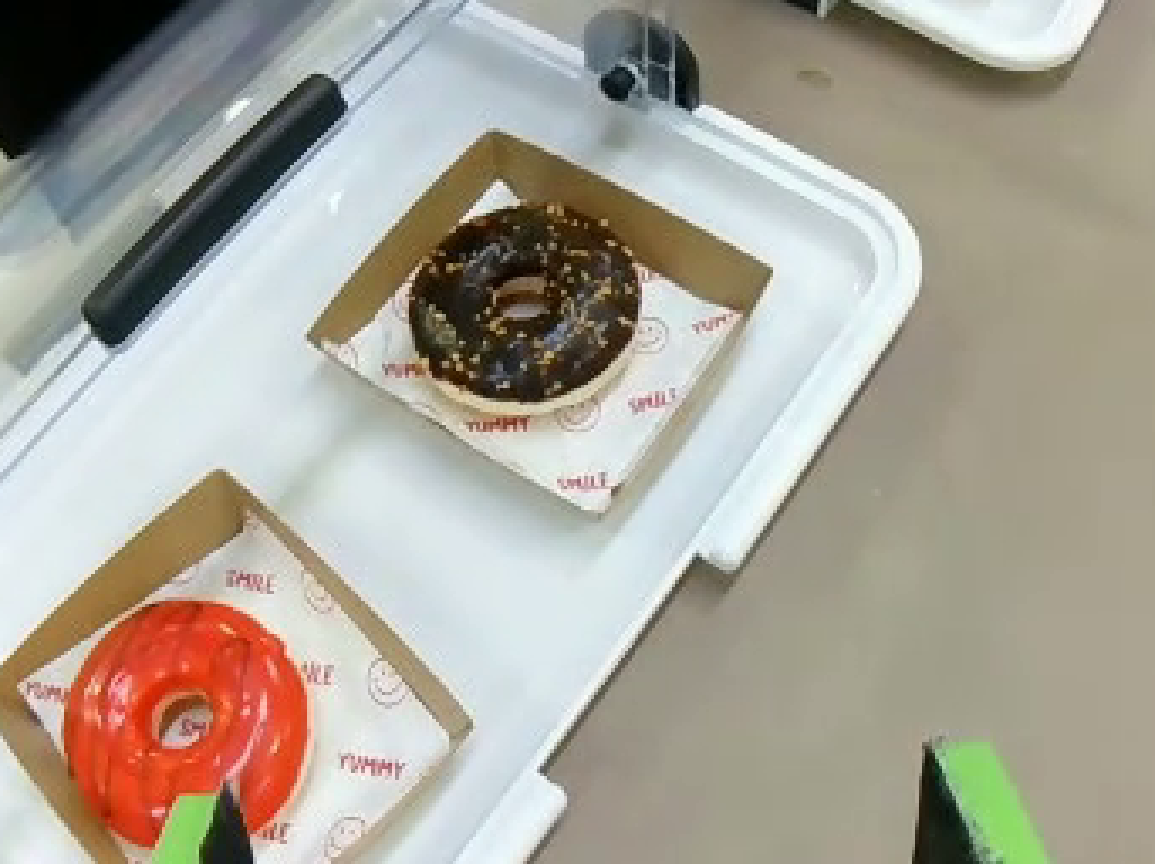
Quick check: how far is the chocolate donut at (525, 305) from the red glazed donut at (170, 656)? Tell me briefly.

Around 19.3 centimetres.

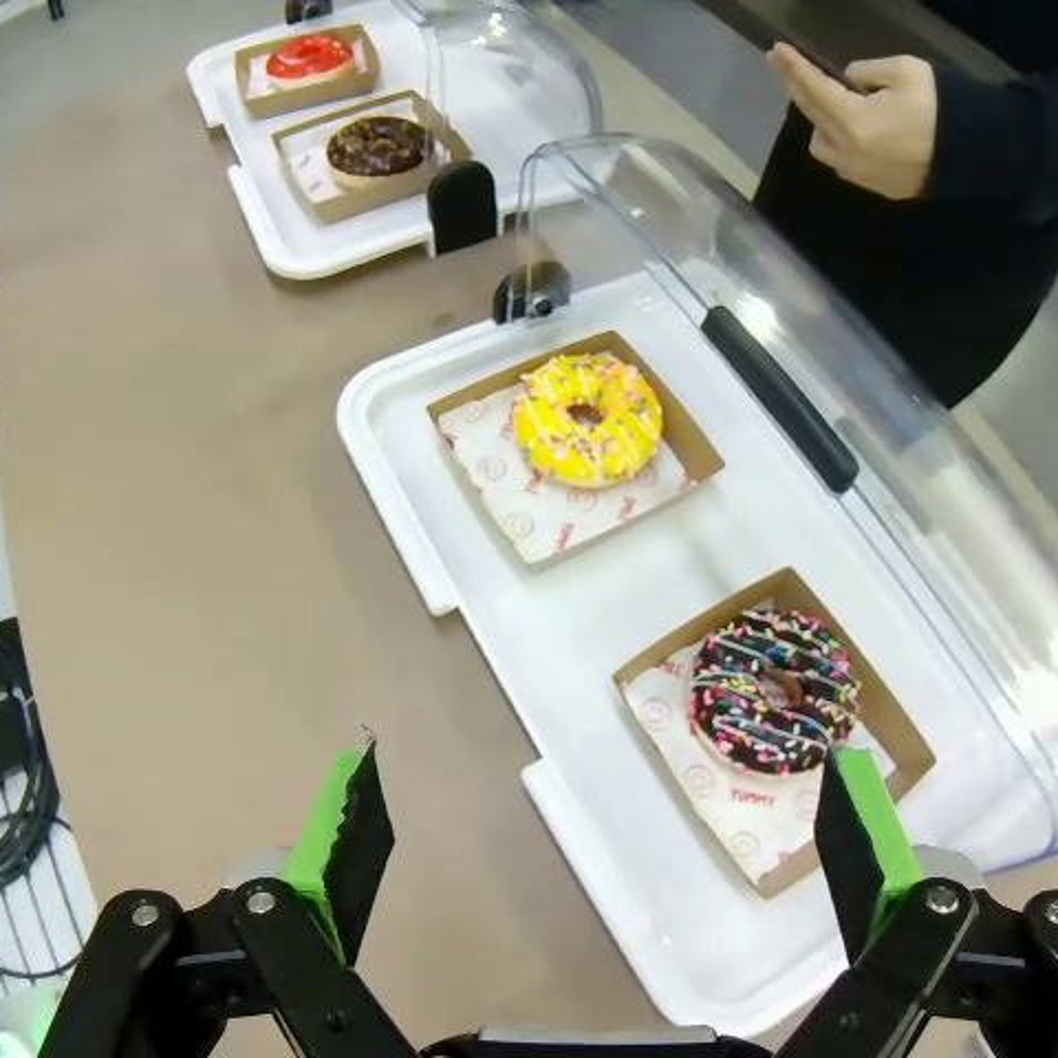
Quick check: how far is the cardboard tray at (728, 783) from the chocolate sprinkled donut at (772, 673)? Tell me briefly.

Around 6.7 centimetres.

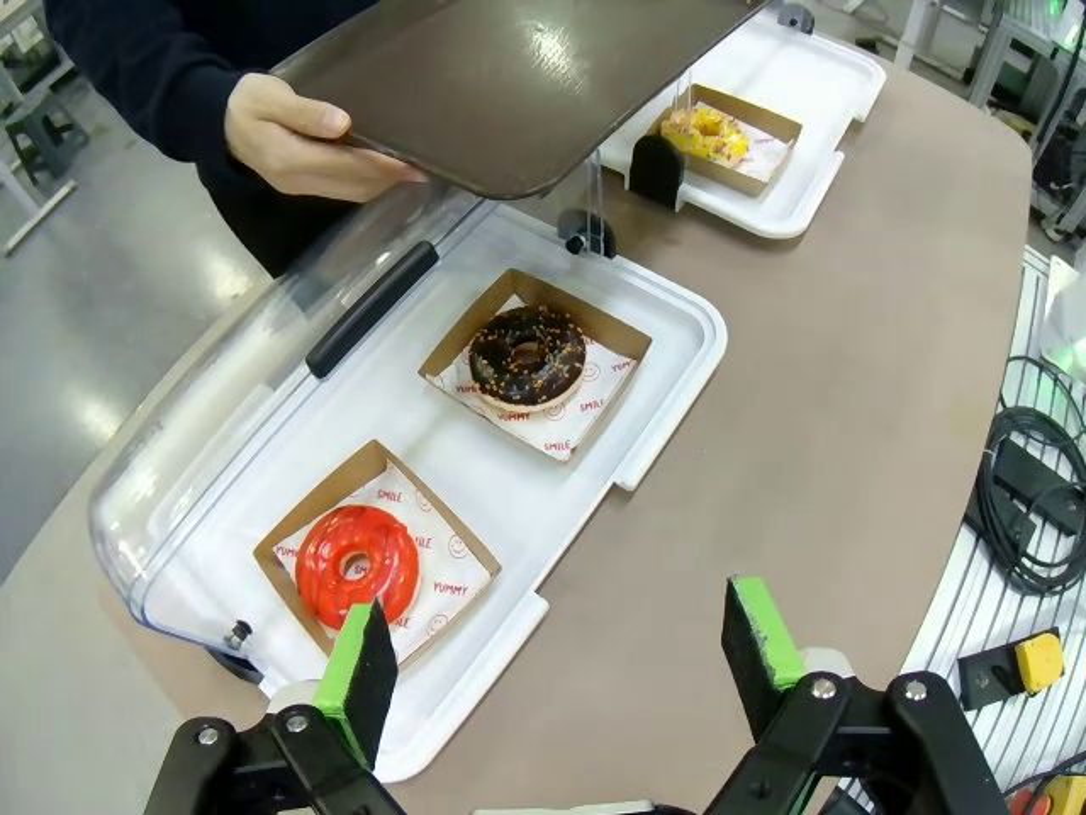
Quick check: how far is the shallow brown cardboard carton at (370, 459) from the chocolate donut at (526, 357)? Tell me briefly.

Around 14.5 centimetres.

